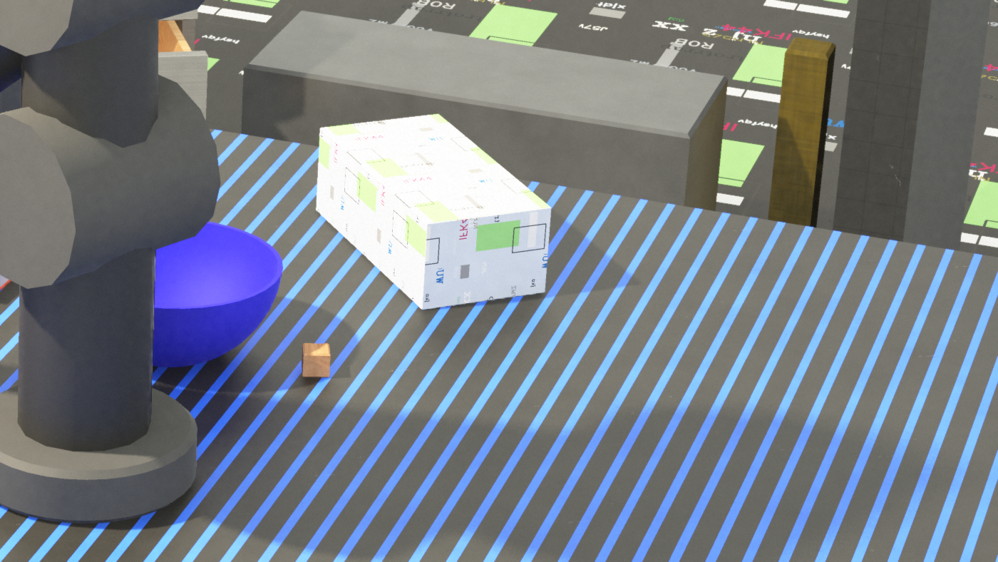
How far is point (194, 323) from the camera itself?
2.33m

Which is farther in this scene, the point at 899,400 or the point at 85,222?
the point at 899,400

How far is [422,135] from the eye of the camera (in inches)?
102.50

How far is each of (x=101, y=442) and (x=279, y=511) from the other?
11.4cm

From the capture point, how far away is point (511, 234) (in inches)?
98.24

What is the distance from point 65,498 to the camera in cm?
216.9

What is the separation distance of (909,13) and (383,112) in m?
0.57

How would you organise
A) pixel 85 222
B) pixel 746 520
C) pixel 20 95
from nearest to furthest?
pixel 85 222 < pixel 746 520 < pixel 20 95

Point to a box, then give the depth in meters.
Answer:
(433, 211), 2.480 meters

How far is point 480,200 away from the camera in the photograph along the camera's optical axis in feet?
8.21

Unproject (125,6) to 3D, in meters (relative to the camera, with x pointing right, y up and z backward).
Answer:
(-0.209, 0.153, -2.075)

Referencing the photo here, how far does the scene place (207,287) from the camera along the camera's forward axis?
244.8cm

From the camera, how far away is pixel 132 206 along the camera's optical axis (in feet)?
6.95

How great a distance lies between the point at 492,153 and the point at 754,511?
5.713ft

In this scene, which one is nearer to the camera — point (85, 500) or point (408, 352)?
point (85, 500)

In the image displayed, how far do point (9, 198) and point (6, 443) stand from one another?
158 millimetres

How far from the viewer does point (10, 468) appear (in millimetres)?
2173

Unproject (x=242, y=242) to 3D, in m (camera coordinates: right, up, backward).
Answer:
(-0.169, 0.026, -2.438)
